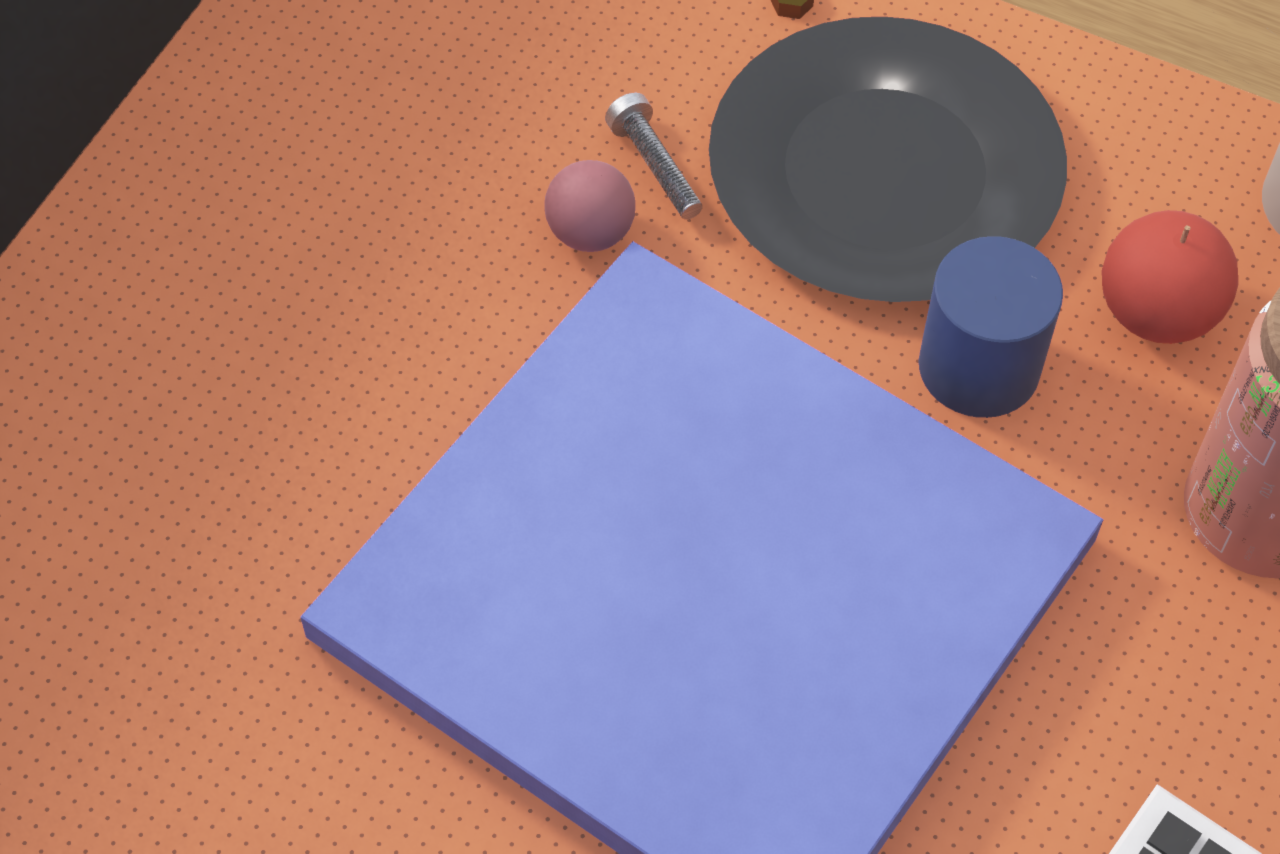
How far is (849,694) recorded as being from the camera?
3.082 feet

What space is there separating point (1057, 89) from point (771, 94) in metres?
0.14

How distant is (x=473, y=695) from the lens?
36.93 inches

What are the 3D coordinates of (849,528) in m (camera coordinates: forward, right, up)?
(0.979, 0.090, -0.044)

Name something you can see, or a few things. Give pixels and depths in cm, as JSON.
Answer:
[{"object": "plate", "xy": [883, 154], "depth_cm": 110.5}, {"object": "cylinder", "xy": [989, 326], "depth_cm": 98.2}]

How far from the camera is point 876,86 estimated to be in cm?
112.6

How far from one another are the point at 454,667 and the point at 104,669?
152 millimetres

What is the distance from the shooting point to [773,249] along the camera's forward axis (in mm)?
1064

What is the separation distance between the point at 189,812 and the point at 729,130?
16.26 inches

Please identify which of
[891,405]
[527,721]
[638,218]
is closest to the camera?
[527,721]

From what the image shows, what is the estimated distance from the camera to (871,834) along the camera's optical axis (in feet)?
2.98

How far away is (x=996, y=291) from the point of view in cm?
99.2

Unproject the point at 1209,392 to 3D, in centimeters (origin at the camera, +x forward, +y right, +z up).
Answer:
(104.1, 26.1, 1.6)

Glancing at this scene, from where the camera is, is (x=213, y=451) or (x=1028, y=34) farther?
(x=1028, y=34)

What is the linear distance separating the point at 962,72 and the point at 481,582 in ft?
1.20

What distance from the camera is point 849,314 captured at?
3.485ft

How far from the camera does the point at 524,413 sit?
100.8 centimetres

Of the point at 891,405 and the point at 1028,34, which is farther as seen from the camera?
the point at 1028,34
